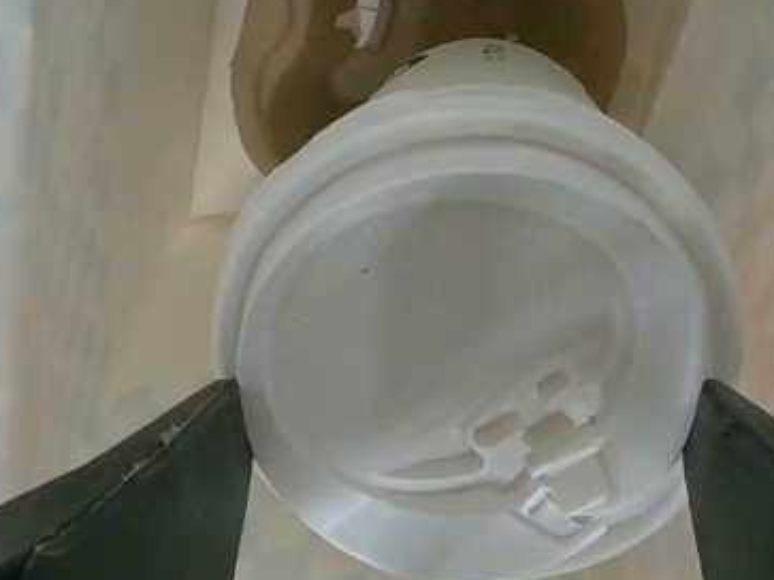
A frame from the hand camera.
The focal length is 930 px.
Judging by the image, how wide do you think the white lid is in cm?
For the white lid, the width is 8.0cm.
